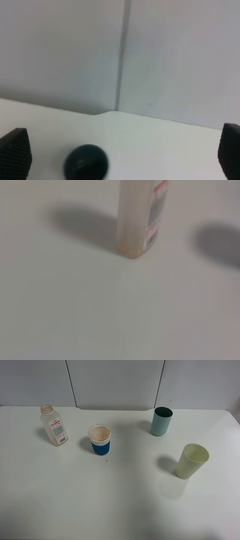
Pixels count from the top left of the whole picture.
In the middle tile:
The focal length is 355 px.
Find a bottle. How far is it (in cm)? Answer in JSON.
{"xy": [143, 209], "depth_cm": 39.1}
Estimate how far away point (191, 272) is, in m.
0.44
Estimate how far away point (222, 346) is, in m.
0.37
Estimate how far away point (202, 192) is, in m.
0.55
